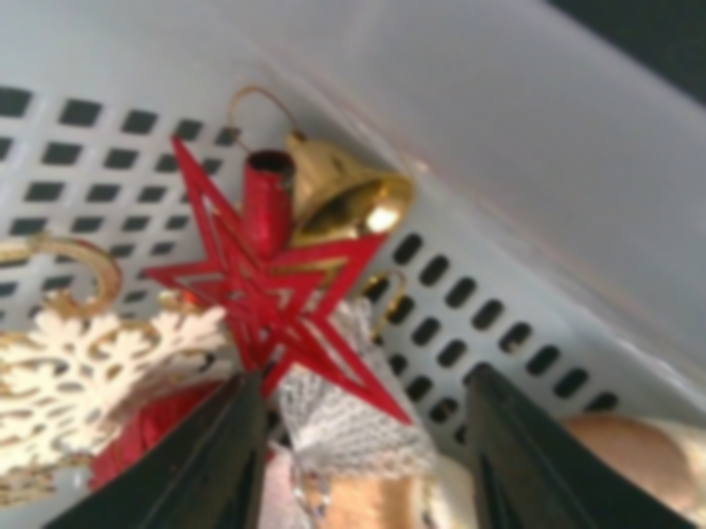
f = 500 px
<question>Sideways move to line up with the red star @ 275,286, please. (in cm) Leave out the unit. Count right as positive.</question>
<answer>-2.3</answer>
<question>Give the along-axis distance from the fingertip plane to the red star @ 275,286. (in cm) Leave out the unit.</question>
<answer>3.8</answer>
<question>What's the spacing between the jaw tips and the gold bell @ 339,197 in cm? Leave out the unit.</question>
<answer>5.3</answer>
